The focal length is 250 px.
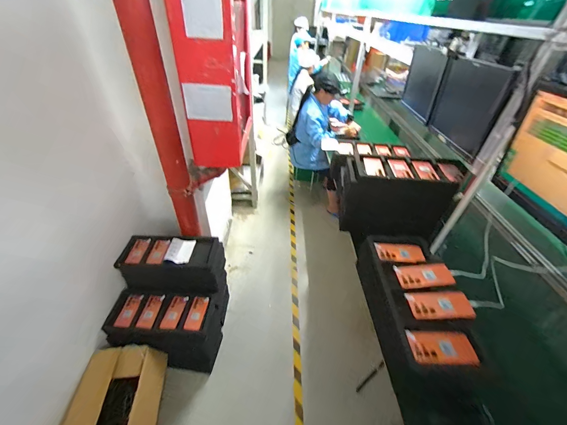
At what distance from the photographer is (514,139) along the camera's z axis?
795 mm

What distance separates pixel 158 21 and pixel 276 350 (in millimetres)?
1734

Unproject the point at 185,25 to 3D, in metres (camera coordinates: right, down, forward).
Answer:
(-0.379, -0.724, 0.984)

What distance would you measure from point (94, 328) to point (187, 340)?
1.561 ft

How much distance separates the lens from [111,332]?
4.086 feet

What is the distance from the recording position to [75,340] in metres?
1.24

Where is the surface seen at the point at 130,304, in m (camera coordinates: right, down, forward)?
(-0.787, 0.471, 1.299)

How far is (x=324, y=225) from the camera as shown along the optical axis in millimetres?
2931

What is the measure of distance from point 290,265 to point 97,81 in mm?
1773

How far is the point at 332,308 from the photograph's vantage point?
8.846 ft

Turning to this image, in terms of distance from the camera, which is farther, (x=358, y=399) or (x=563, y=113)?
(x=358, y=399)

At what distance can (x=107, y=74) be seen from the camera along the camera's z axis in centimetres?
141.9

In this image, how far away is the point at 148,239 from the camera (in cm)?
146.6

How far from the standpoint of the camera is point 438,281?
0.84 metres

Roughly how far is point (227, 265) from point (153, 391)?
1.07m

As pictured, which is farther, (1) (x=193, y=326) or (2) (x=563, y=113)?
(1) (x=193, y=326)

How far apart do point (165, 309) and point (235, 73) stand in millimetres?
1190

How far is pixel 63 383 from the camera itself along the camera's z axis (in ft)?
3.81

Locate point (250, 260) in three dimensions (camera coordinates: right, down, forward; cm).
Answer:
(-27.6, 40.4, 211.2)

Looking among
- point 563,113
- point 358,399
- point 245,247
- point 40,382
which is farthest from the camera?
point 245,247

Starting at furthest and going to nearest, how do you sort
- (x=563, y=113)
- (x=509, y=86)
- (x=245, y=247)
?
(x=245, y=247) → (x=509, y=86) → (x=563, y=113)

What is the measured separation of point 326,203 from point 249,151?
3.424 ft
